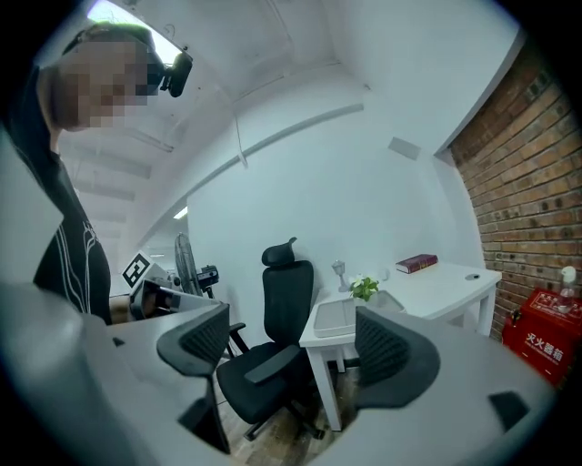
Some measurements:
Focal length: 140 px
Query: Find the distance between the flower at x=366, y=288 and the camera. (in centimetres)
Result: 40 cm
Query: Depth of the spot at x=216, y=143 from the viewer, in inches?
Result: 53 in
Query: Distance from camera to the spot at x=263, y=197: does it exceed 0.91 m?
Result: yes
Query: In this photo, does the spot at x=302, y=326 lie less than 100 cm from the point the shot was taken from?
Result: yes
